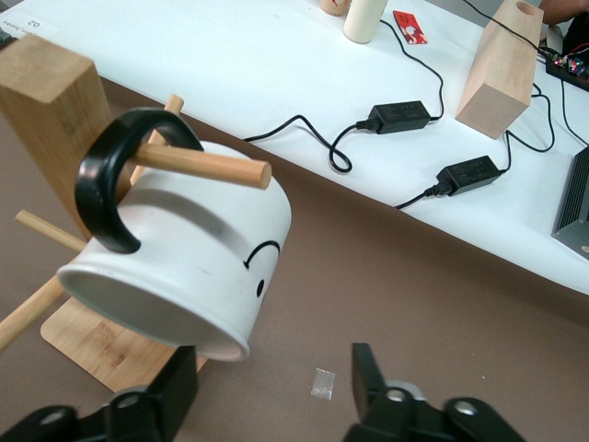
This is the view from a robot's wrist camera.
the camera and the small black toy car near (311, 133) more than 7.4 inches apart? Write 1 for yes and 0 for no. not in view
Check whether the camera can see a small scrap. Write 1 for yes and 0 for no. 1
